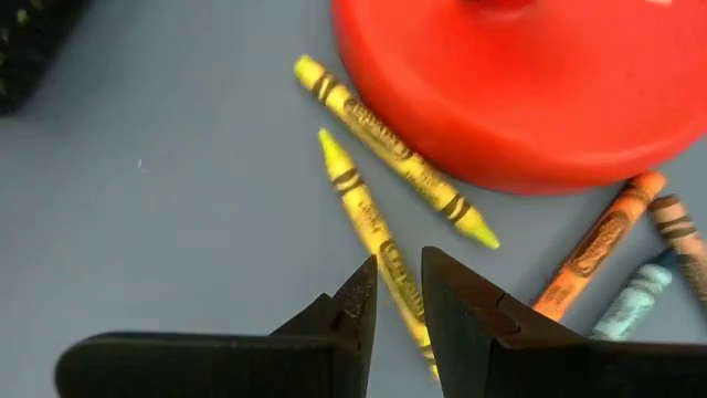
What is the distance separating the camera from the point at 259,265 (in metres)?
0.12

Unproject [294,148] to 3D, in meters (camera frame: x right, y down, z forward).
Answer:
(-0.022, -0.018, 0.124)

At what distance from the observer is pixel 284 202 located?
4.78 inches

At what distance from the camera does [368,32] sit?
0.11 meters

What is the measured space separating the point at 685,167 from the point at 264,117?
0.16 m

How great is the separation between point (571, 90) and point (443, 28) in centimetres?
4.3

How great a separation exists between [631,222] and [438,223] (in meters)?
0.07

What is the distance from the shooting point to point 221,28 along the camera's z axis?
129mm

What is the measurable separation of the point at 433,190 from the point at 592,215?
61 millimetres

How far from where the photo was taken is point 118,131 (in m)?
0.12

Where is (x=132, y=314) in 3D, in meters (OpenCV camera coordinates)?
(-0.072, 0.036, 0.114)

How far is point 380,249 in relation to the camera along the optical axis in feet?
0.38

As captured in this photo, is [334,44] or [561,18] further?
[334,44]

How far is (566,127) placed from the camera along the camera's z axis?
0.10 metres

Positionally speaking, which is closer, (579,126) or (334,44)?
(579,126)

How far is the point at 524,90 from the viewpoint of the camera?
10.6 centimetres

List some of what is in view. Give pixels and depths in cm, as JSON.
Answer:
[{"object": "orange crayon", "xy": [598, 249], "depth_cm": 12.0}, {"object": "blue crayon", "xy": [630, 310], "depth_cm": 11.8}]
